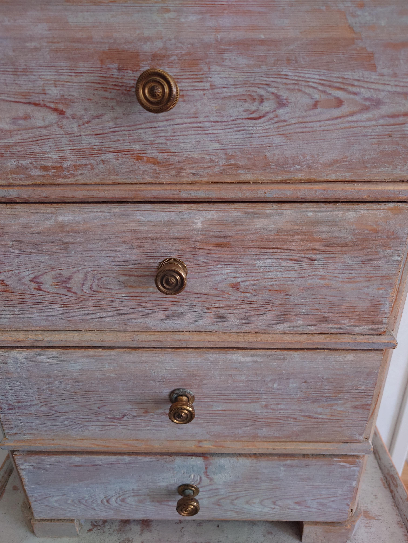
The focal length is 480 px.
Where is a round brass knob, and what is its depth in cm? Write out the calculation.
Position in the image: (156, 90)
Edges: (143, 72), (170, 109)
Apparent size = sqrt((170 - 143)^2 + (109 - 72)^2) = 46 px
Physical size: about 2.4 cm
Depth = focal length * physical size / apparent size = 480 * 2.4 / 46 = 25.0 cm
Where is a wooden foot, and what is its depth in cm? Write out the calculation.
Position in the image: (50, 525)
Edges: (24, 518), (79, 533)
Apparent size = sqrt((79 - 24)^2 + (533 - 518)^2) = 57 px
Physical size: about 4.6 cm
Depth = focal length * physical size / apparent size = 480 * 4.6 / 57 = 38.7 cm
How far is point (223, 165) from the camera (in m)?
0.28
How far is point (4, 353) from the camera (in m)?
0.33
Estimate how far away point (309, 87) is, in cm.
26.8
